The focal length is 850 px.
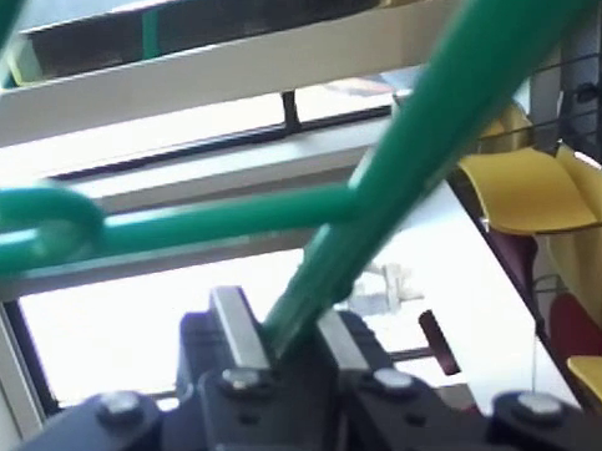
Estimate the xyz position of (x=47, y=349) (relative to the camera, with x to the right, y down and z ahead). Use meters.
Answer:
(-1.374, 0.685, 4.514)

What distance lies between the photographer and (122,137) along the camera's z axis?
406.5 centimetres

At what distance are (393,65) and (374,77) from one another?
0.667 ft

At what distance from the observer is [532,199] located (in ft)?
8.311

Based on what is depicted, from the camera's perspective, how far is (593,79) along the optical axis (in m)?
3.579

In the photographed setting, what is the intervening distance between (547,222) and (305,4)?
7.333ft

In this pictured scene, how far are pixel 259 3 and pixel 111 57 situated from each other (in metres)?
0.057

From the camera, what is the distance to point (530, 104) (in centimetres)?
386.4

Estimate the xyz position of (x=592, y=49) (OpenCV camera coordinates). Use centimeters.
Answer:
(105.3, -66.0, 354.9)

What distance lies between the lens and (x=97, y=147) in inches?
160.30

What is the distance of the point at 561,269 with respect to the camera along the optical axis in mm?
2898

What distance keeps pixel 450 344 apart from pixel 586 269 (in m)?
0.754

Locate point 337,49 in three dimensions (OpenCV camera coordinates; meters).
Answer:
(0.134, -0.731, 3.677)

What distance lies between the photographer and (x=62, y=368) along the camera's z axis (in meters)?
4.575

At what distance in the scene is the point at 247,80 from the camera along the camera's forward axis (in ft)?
12.065

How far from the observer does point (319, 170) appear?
3.957 metres
